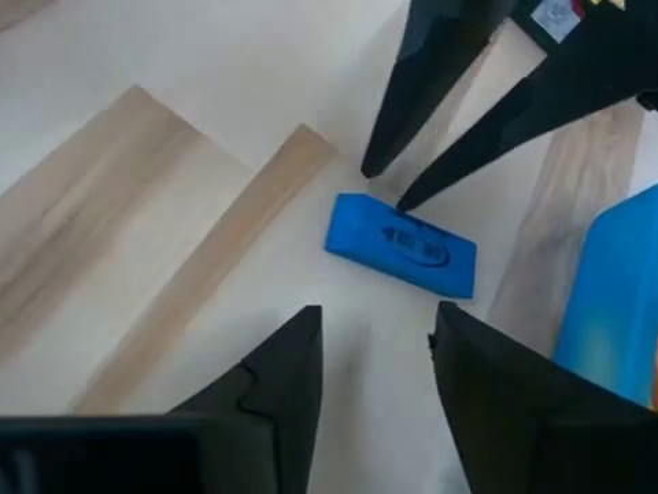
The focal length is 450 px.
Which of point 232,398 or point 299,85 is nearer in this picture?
point 232,398

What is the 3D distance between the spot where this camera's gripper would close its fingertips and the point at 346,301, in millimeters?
22

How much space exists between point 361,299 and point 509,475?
0.07 metres

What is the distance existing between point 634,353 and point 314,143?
11.1 centimetres

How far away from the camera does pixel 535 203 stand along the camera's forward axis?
178 millimetres

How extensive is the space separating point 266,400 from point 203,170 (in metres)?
0.08

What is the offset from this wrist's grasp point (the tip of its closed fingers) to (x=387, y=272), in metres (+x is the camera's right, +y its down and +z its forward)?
(0.006, -0.011, 0.028)

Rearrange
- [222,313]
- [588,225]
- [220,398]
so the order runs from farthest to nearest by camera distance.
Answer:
[588,225], [222,313], [220,398]

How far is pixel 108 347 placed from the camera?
0.335 ft

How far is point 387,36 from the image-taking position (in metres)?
0.18

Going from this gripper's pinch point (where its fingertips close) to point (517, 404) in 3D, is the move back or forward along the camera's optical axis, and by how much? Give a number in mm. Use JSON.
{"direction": "back", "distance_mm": 45}

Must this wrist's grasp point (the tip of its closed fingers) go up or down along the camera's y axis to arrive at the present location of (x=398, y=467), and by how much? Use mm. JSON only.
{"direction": "down", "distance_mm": 41}

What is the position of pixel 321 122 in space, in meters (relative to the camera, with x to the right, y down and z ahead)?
(-0.003, -0.042, 0.149)

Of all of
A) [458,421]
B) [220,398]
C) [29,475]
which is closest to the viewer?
[29,475]

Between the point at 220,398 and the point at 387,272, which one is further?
the point at 387,272

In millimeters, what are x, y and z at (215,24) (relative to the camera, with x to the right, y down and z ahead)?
(-37, -74, 145)

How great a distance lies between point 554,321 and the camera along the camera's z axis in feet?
0.53

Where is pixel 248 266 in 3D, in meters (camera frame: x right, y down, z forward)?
(-0.022, 0.005, 0.122)

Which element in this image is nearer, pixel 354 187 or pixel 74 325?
pixel 74 325

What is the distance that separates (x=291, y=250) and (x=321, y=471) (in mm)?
59

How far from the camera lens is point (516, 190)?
0.18m

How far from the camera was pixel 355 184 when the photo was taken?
14.6cm

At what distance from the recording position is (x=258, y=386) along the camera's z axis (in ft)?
0.21

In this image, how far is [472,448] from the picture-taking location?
0.08m

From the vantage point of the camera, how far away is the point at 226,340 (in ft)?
0.37

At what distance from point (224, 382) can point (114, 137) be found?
0.08 meters
